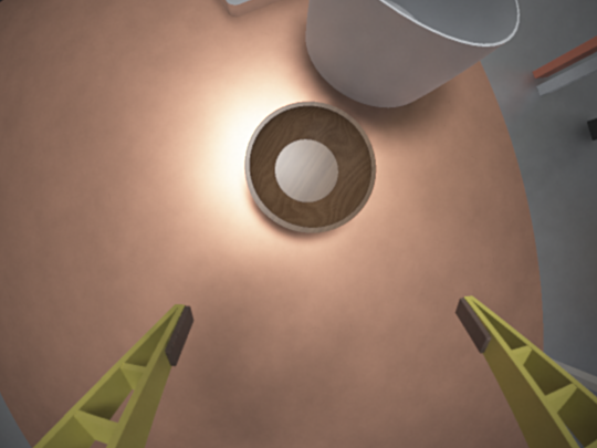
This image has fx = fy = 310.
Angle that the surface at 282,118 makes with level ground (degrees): 58 degrees
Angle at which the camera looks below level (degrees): 83 degrees
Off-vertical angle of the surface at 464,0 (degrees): 2 degrees
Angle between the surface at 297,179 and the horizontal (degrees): 0 degrees
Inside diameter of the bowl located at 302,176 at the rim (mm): 117 mm
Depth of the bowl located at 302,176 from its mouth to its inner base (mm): 33 mm
